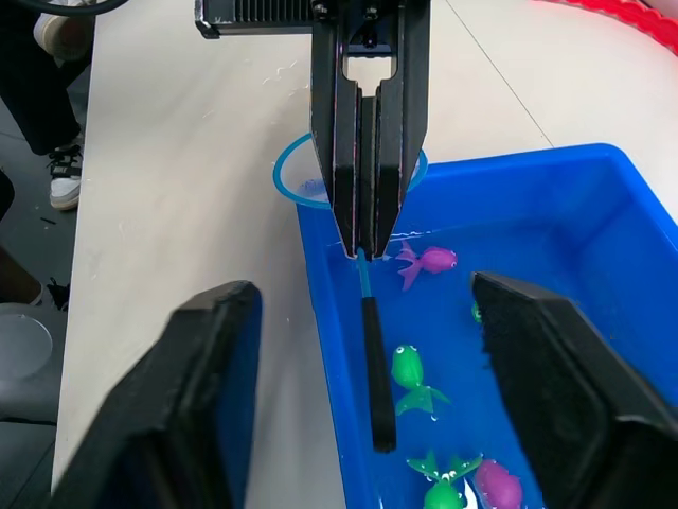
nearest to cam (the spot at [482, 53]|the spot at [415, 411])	spot at [415, 411]
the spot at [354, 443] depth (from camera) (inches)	7
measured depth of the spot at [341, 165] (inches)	4
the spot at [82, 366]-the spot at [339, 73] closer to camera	spot at [339, 73]
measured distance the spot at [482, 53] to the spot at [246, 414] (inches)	18
